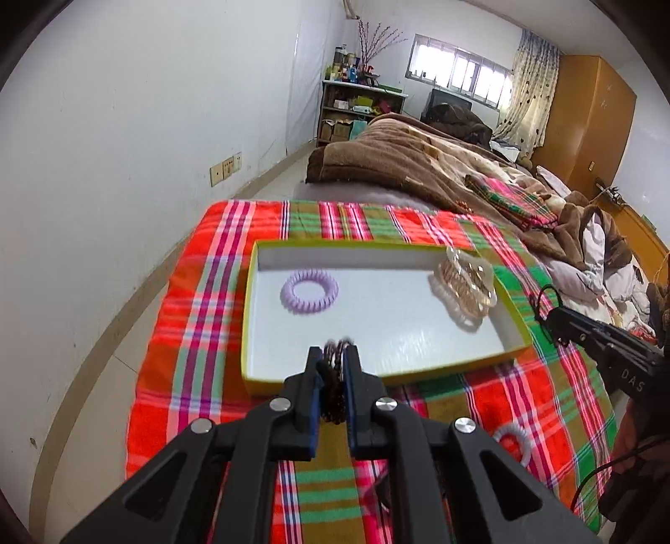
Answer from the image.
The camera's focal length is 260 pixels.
Prompt: Depth of the spot at column 310, row 88 minus depth of the spot at column 231, row 273? Use a full sentence.
Response: The camera's distance to the spot at column 310, row 88 is greater than its distance to the spot at column 231, row 273 by 1285mm.

Prompt: how much farther is the spot at column 287, row 123 compared to the spot at column 136, row 372
Use a full sentence.
Response: Relative to the camera, the spot at column 287, row 123 is deeper than the spot at column 136, row 372 by 848mm.

Prompt: Which object lies further away from the lens, the spot at column 266, row 151 or the spot at column 398, row 383? Use a full sentence.
Response: Of the pair the spot at column 266, row 151 and the spot at column 398, row 383, the one farther out is the spot at column 266, row 151.

Prompt: Please tell me the depth of the spot at column 163, row 440 as seen from the camera. Use a full sentence.
Response: Looking through the camera, the spot at column 163, row 440 is about 134mm away.

